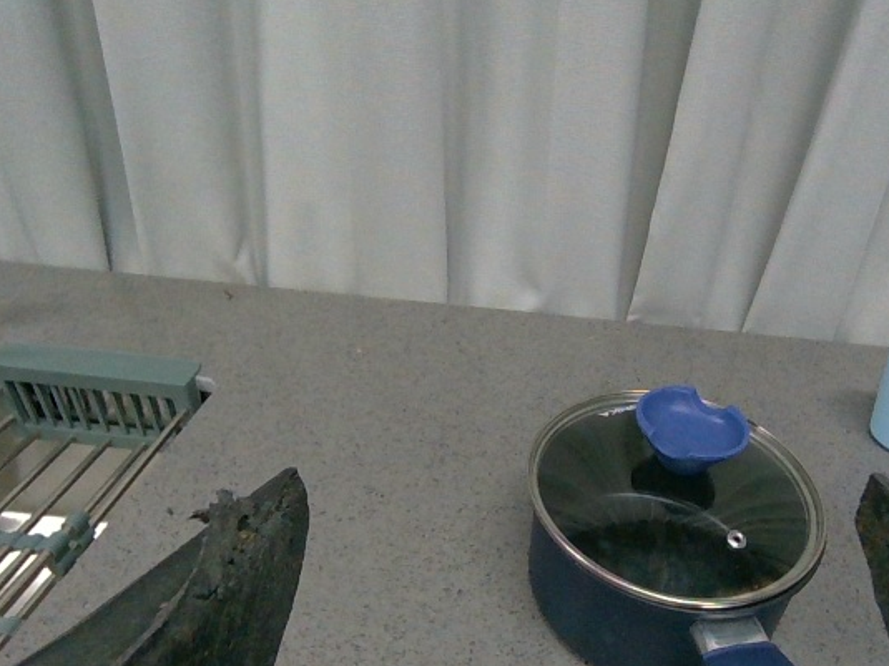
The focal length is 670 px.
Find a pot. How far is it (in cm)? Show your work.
Position in the image: (702, 568)
Edge pixels: (538, 603), (816, 565)
Apparent span = sqrt((816 - 538)**2 + (603 - 565)**2) = 281 px
True span ~ 15.4 cm
Depth = focal length * true span / apparent span = 670 * 15.4 / 281 = 36.7 cm
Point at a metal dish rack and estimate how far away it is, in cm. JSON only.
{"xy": [77, 419], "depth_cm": 62.8}
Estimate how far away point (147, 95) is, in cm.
62.6
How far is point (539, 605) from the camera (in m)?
0.41
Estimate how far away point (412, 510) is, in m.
0.47
